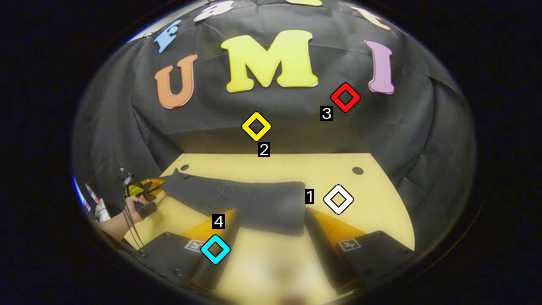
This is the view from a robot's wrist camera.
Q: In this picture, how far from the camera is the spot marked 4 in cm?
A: 6.8 cm
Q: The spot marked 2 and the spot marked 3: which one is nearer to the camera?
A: the spot marked 3
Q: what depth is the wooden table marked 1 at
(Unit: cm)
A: 40.3 cm
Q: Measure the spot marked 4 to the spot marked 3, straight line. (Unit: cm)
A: 58.6 cm
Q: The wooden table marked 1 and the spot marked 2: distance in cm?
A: 44.9 cm
